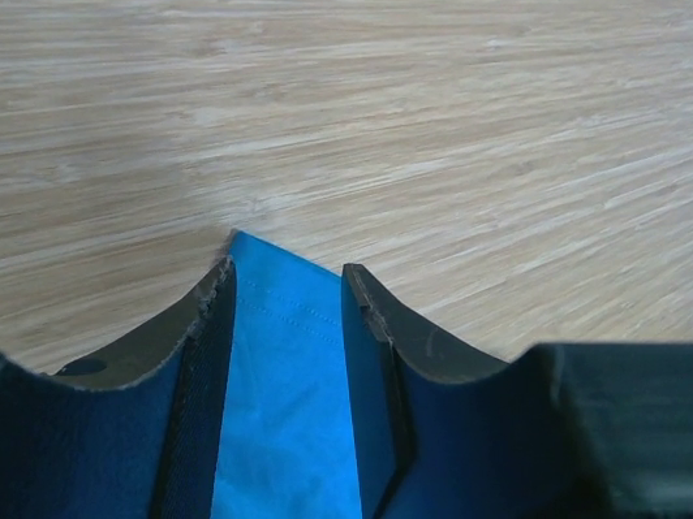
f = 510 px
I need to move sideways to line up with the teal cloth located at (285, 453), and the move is 0.4 cm left.
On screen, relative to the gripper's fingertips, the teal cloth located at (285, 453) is lower.
